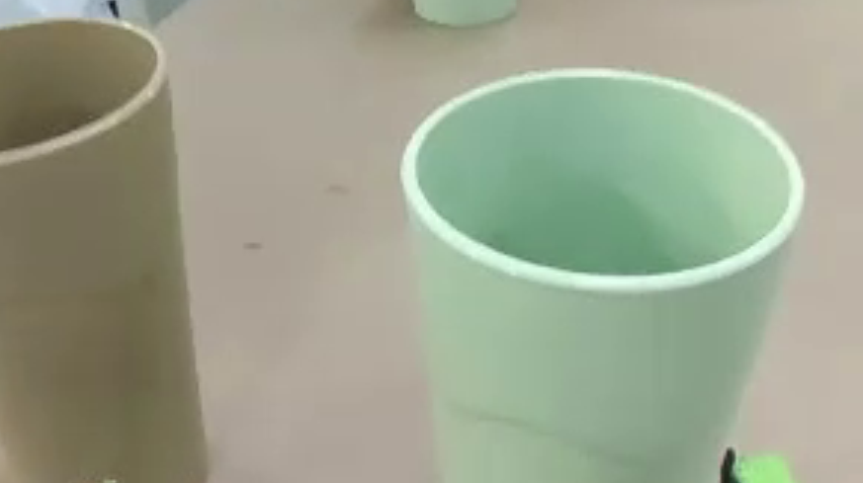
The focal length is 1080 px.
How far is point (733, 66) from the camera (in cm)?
59.2
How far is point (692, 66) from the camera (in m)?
0.60
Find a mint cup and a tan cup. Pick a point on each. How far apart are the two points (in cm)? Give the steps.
Mint cup: pixel (606, 217), depth ~ 28.1 cm
Tan cup: pixel (93, 404), depth ~ 30.8 cm
Offset across the image ~ 15.4 cm
Depth offset = 30.8 - 28.1 = 2.7 cm
Distance = sqrt(offset across the image**2 + depth offset**2) = sqrt(15.4**2 + 2.7**2) = 15.6 cm
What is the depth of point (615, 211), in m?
0.28
